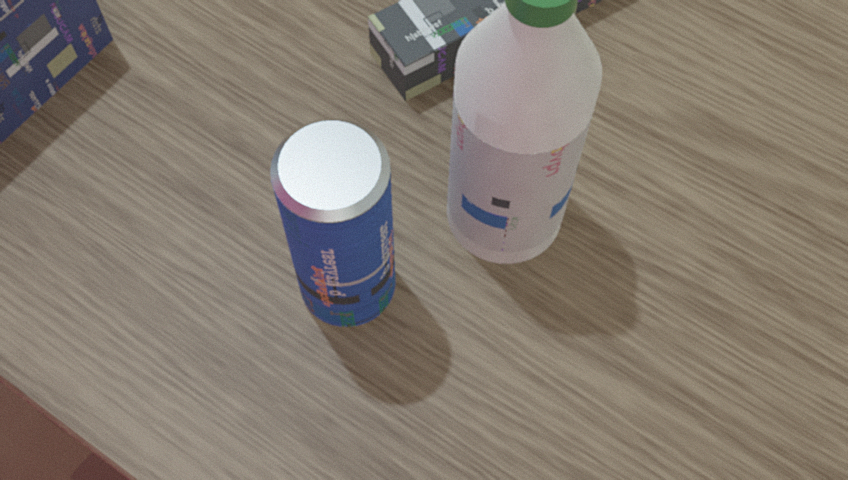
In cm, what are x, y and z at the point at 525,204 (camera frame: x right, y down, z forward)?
(5.1, -1.8, 50.4)

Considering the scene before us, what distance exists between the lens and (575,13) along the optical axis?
643mm

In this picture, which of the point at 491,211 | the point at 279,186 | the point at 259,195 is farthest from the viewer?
the point at 259,195

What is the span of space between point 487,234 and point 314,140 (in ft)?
0.432

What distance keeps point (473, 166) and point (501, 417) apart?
0.136m

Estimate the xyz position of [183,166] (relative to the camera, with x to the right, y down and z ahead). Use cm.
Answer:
(-14.2, -4.4, 59.4)

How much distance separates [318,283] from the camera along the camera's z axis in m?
0.497

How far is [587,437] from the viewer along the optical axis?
0.524 metres

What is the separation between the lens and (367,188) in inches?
17.14

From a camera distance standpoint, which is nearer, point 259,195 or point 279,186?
point 279,186

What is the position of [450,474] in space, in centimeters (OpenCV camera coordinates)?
(1.4, 12.0, 51.5)

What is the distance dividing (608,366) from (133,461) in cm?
25.5

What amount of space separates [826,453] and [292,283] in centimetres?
29.8

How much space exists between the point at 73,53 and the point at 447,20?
8.96 inches

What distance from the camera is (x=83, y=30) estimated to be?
0.604m

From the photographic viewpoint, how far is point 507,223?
52.3 cm

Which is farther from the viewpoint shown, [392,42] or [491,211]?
[392,42]

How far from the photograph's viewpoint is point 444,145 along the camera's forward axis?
0.602 m

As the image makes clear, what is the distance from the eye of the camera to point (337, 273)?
481mm

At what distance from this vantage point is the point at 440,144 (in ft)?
1.975

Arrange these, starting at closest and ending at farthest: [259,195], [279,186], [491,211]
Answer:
[279,186]
[491,211]
[259,195]

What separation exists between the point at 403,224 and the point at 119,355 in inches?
6.79

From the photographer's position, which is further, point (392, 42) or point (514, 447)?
point (392, 42)
